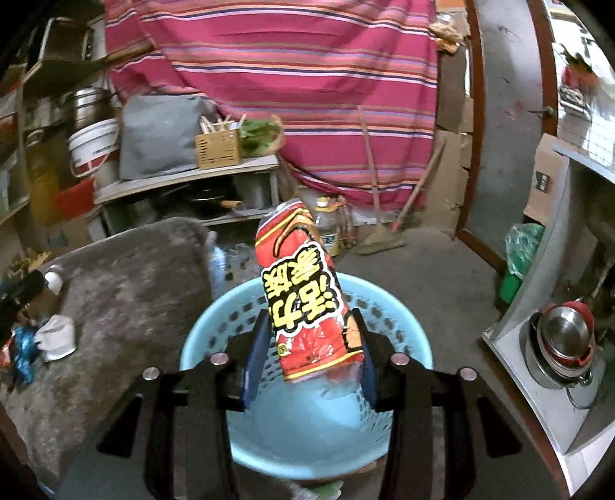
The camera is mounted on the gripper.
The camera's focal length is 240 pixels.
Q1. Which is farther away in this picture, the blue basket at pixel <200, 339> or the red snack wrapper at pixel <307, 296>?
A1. the blue basket

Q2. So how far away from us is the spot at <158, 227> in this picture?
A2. 18.4 inches

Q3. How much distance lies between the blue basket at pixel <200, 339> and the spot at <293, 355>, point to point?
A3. 6.7 inches

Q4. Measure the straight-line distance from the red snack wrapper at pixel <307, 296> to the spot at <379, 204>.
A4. 51.8 inches

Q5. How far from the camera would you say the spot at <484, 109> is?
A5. 34.9 inches

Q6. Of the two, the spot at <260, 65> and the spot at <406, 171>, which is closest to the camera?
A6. the spot at <260, 65>

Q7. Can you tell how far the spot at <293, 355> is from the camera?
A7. 3.9 inches

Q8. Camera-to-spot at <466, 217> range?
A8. 49.9 inches

